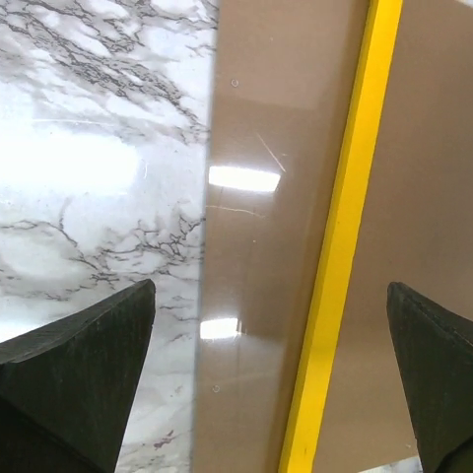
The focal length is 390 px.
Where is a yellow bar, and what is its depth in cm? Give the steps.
Position in the image: (297, 457)
Endpoints: (325, 233), (356, 239)
Span in pixels = sqrt((356 - 325)**2 + (239 - 233)**2) = 32 px
True span ~ 2.2 cm
Depth = focal length * true span / span in pixels = 390 * 2.2 / 32 = 26.8 cm
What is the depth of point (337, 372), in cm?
30.1
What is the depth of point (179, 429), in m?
0.25
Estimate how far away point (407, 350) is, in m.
0.12
